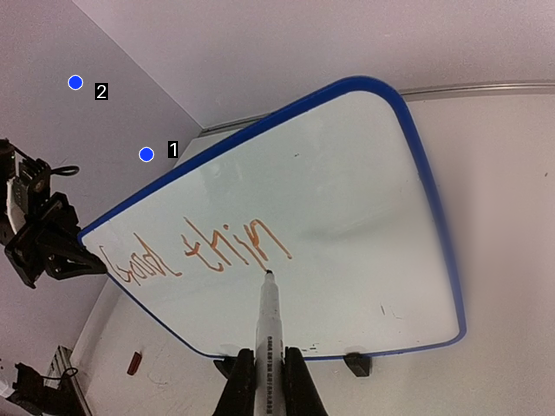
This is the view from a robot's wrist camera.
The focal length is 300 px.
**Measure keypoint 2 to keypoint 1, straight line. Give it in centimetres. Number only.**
28.5

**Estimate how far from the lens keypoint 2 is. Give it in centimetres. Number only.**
59.9

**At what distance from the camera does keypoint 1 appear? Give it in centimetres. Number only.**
76.7

